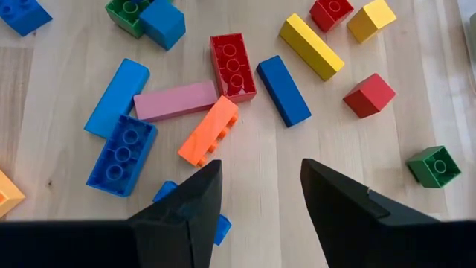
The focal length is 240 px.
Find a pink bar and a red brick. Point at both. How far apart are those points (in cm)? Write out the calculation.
Pink bar: at (176, 100), depth ~ 22.4 cm
Red brick: at (232, 66), depth ~ 23.6 cm
Difference across the image ~ 6.2 cm
Depth difference = 23.6 - 22.4 = 1.2 cm
Straight-line distance = sqrt(difference across the image**2 + depth difference**2) = sqrt(6.2**2 + 1.2**2) = 6.3 cm
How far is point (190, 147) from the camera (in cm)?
20.1
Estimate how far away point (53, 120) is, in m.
0.218
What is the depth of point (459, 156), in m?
0.273
